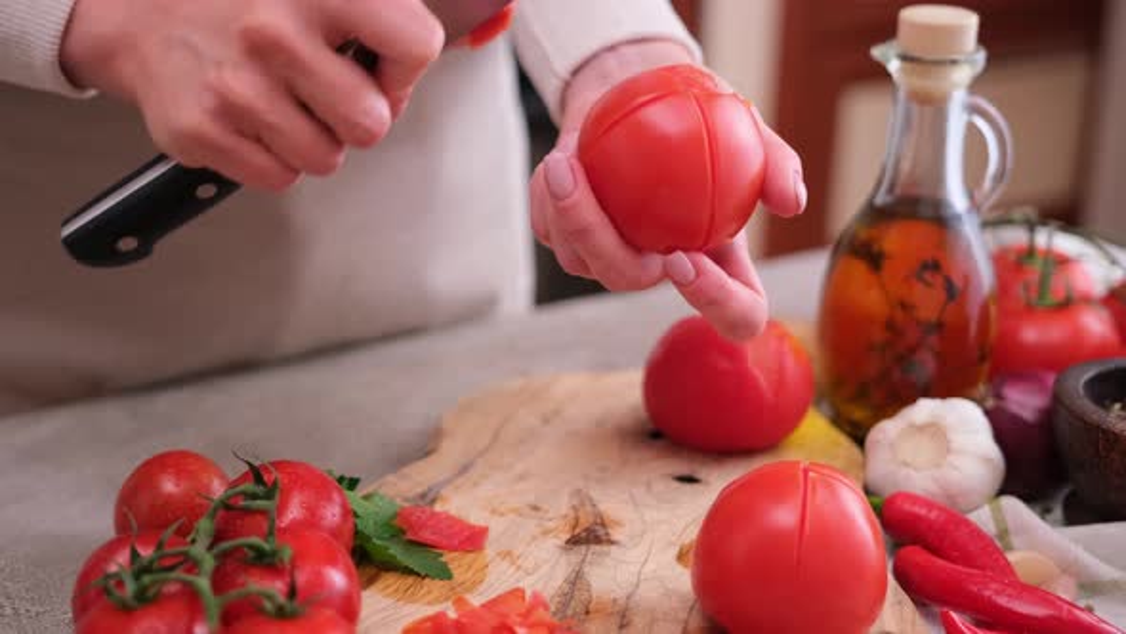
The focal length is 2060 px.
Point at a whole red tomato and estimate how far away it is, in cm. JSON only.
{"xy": [674, 159], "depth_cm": 76.4}
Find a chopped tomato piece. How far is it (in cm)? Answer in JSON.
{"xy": [439, 529], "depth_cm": 81.6}
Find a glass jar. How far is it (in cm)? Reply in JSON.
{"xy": [917, 253], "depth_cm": 89.9}
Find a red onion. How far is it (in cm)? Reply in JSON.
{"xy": [1025, 432], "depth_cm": 87.0}
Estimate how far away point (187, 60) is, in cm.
73.3
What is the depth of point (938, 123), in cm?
90.5
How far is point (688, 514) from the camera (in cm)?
84.3
